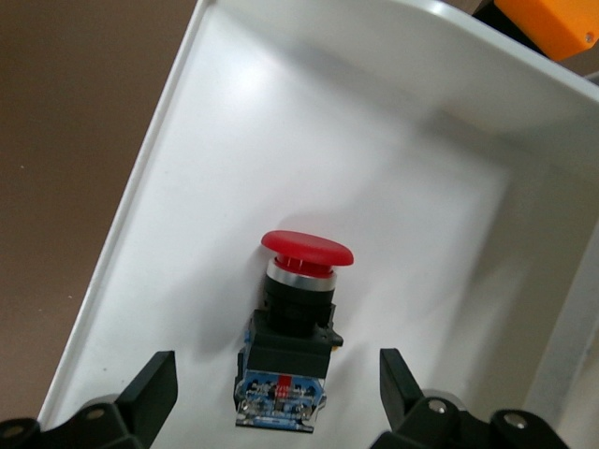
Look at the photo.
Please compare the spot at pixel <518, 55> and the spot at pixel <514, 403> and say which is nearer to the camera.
the spot at pixel <518, 55>
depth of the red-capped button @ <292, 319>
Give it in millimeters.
about 142 mm
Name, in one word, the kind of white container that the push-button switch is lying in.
Tray
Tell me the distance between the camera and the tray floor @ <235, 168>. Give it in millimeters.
about 157 mm
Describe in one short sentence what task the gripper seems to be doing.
The gripper seems to be getting ready to pick up a red push button from a white tray.
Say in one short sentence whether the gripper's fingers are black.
Yes, the gripper's fingers are black.
